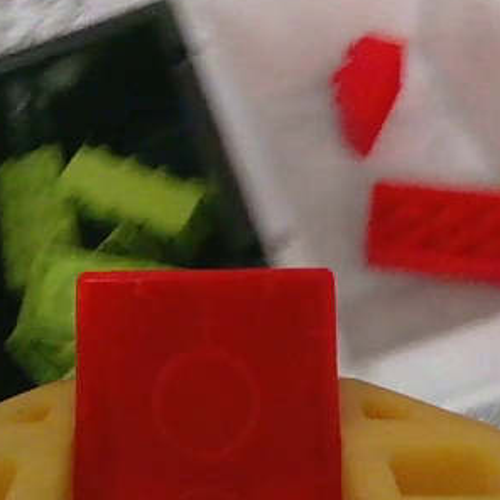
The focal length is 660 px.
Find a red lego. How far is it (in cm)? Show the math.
Pixel: (210, 460)
Opposite edges: (76, 418), (338, 418)
Apparent size = 338 - 76 = 262 px
Real size ≈ 2.6 cm
Depth = focal length · real size / apparent size = 660 · 2.6 / 262 = 6.5 cm
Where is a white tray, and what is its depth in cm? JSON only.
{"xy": [494, 108], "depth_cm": 27.1}
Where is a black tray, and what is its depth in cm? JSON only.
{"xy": [134, 103], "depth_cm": 30.6}
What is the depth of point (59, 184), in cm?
29.2
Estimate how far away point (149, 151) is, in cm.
32.8
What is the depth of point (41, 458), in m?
0.07
